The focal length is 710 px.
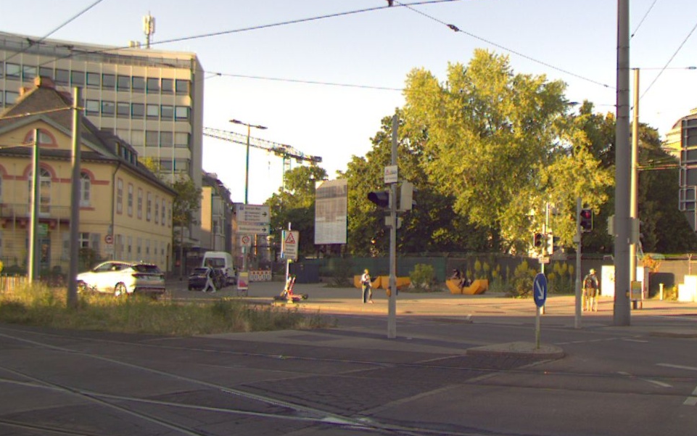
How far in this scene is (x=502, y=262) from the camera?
51105 mm

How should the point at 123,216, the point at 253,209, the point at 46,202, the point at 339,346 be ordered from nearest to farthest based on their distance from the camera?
the point at 339,346, the point at 253,209, the point at 46,202, the point at 123,216

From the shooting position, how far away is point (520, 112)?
224 feet

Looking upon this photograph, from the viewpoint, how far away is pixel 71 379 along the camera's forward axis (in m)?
9.25

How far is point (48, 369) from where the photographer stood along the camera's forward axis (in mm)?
10137

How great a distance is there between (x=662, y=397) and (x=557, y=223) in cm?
5615

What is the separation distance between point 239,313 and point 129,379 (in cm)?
784

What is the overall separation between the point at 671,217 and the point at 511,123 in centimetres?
2560

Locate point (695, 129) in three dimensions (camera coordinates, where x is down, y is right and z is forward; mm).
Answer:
(-2648, 10745, 21580)

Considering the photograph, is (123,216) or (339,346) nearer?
(339,346)

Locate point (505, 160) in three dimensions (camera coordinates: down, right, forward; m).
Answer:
(-5.10, 14.66, 65.78)

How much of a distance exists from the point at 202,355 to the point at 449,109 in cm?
5775

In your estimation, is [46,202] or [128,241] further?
[128,241]

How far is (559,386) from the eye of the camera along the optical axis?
894 cm

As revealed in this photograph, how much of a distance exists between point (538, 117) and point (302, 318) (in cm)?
5481

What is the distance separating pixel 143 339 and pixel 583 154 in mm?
51499

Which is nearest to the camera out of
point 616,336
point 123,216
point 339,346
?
point 339,346

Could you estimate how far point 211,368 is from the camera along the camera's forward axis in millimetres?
10238

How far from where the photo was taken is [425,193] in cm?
6994

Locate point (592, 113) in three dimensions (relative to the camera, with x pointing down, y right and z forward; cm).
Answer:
(-1122, 2726, 7841)

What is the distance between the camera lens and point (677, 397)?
797cm

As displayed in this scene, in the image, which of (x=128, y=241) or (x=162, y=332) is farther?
(x=128, y=241)

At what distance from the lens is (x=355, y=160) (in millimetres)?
76627
